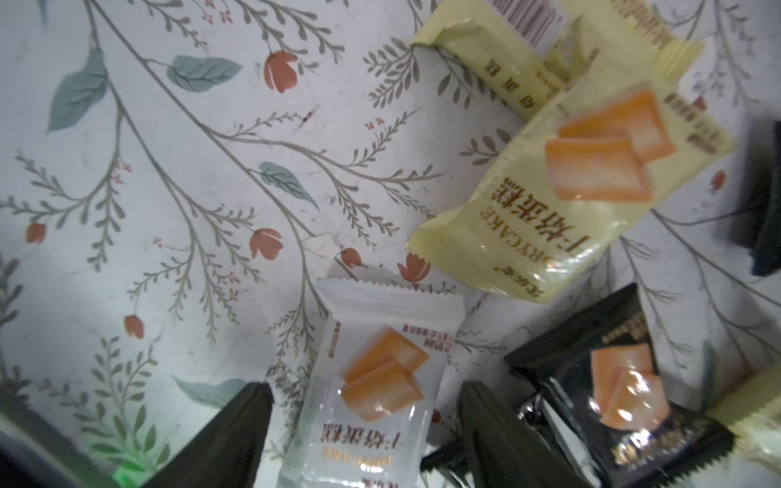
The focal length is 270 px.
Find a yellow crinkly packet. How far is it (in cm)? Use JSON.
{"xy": [616, 141], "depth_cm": 7.2}
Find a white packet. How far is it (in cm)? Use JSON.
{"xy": [348, 449], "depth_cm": 9.5}
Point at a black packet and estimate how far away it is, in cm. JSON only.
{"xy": [644, 451], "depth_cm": 10.2}
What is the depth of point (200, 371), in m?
0.101
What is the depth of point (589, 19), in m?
0.083
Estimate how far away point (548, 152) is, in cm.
7.4
